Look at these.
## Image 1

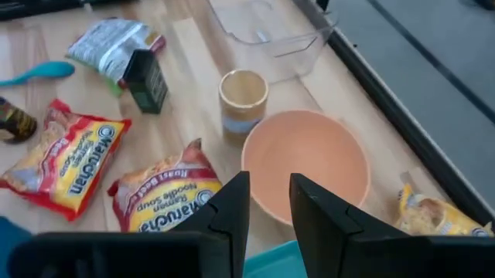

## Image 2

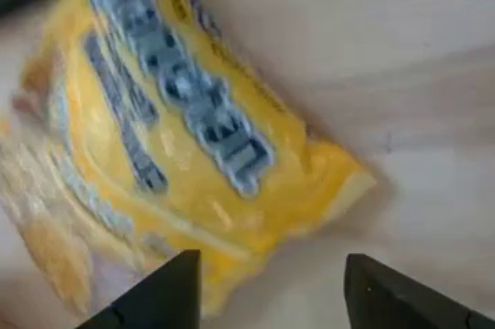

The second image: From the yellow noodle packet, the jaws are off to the right as seen in the photo.
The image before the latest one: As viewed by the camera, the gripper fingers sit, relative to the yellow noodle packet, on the left.
